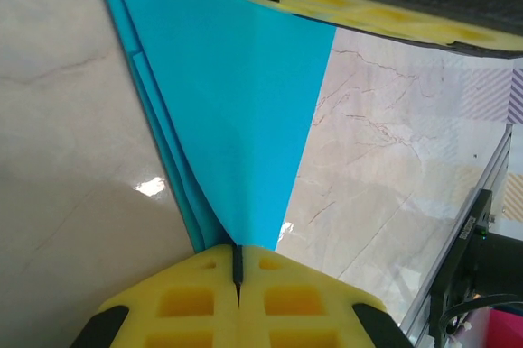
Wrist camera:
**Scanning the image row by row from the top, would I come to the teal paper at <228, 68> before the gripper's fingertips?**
yes

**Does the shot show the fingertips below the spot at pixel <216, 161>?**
yes

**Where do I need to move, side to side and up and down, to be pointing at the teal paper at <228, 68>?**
0.1 in left and 1.9 in up

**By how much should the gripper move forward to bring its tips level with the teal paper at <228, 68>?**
0.6 in

